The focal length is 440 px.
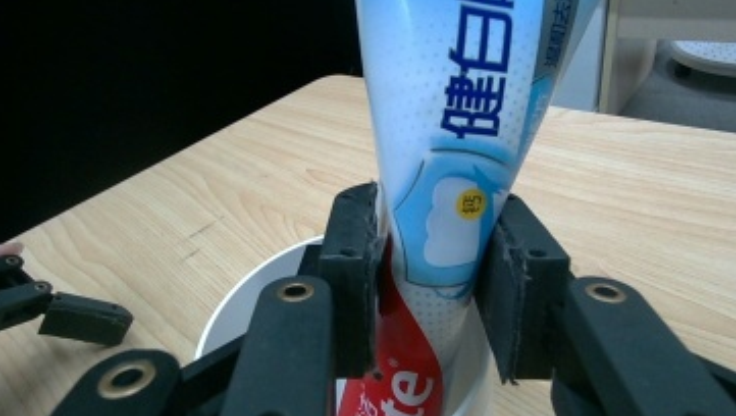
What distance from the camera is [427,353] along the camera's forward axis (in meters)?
0.089

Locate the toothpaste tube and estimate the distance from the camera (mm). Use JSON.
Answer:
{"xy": [465, 102], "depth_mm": 69}

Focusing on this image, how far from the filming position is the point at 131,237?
347 millimetres

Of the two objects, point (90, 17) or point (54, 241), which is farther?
point (90, 17)

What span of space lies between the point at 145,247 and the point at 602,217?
0.314 m

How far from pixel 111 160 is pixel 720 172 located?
47.26 inches

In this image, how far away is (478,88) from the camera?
0.068m

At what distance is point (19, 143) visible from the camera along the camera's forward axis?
3.142 feet

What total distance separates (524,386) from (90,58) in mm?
1149

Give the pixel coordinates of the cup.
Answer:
(251, 302)

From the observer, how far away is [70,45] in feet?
3.195

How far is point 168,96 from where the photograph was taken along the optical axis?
3.843 feet

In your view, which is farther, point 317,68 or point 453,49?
point 317,68

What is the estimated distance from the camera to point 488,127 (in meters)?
0.070

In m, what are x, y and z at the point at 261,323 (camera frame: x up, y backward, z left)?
(-0.016, -0.064, 0.015)

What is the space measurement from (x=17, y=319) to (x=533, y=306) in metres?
0.258

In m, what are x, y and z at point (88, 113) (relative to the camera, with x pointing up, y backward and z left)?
(0.220, -1.039, 0.644)

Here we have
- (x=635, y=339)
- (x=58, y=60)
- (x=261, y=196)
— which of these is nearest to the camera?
(x=635, y=339)

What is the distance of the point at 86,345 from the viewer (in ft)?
0.867
